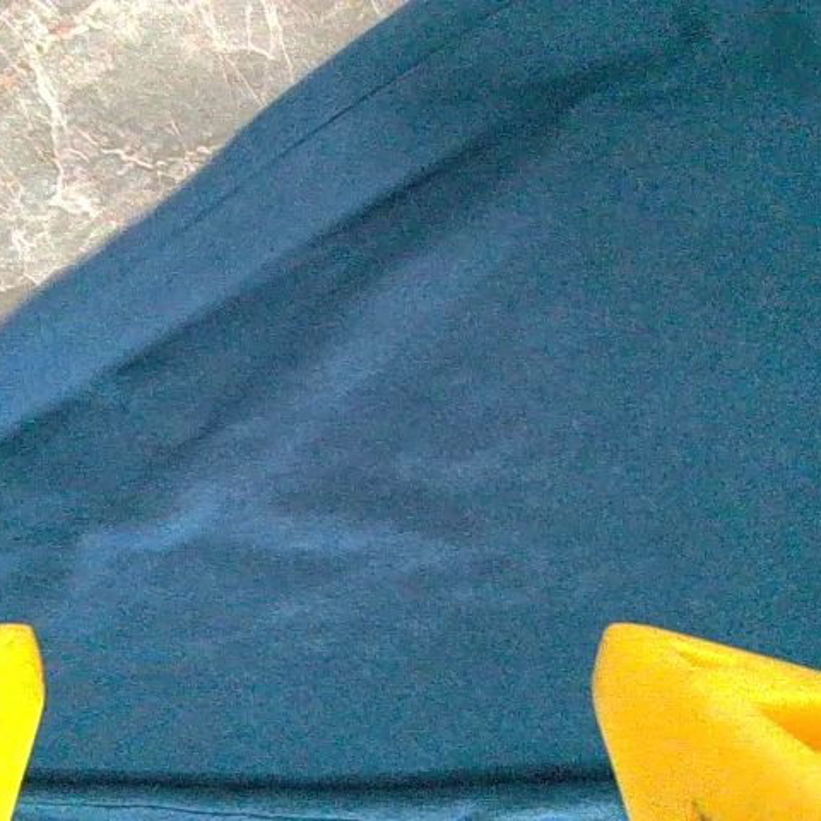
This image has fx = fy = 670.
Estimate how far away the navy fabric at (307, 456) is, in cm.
19.0
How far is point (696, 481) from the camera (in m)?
0.164
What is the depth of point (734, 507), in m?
0.162
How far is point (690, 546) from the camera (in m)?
0.166
